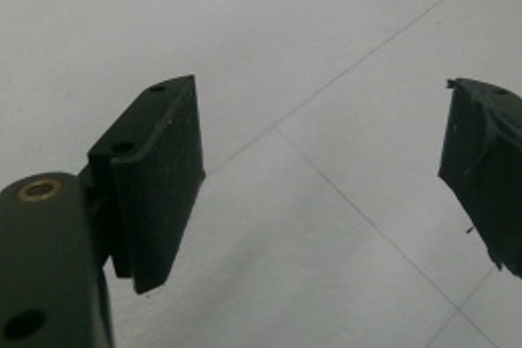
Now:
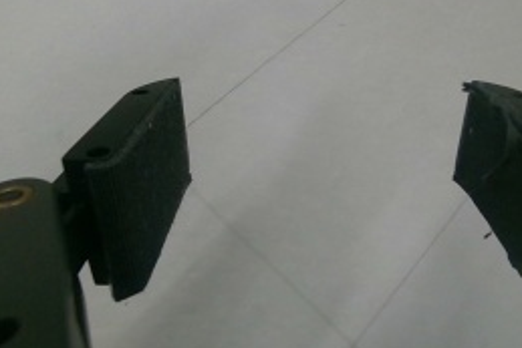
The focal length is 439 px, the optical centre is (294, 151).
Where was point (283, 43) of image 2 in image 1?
[385, 36]
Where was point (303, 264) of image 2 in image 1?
[408, 233]
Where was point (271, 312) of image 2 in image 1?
[380, 274]
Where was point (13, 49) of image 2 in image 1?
[145, 29]
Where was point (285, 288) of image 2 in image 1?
[392, 253]
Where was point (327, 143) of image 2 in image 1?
[428, 128]
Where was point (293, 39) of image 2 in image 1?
[394, 33]
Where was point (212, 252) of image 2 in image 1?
[325, 216]
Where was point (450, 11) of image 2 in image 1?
out of view
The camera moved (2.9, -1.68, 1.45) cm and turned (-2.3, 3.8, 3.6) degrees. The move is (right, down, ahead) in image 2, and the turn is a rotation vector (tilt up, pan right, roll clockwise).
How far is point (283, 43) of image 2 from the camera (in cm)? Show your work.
Same point in image 1: (385, 36)
Lens distortion: small
Without the rotation = (385, 36) rotated by (2.3, -3.8, -3.6) degrees = (348, 14)
Shift in x = 348 − 283 = 65 px
Pixels from centre = 348 − 294 = 54 px
Depth = (focal length × move right − pixels from centre × move ahead) / shift = (439 × 2.9 − 54 × 1.45) / 65 = (1273.1 − 78.3) / 65 = 1194.8 / 65 = 18.4 cm
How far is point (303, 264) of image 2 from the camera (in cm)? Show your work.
Same point in image 1: (408, 233)
Lens distortion: small
Without the rotation = (408, 233) rotated by (2.3, -3.8, -3.6) degrees = (381, 208)
Shift in x = 381 − 303 = 78 px
Pixels from centre = 381 − 294 = 87 px
Depth = (focal length × move right − pixels from centre × move ahead) / shift = (439 × 2.9 − 87 × 1.45) / 78 = (1273.1 − 126.15) / 78 = 1146.95 / 78 = 14.7 cm
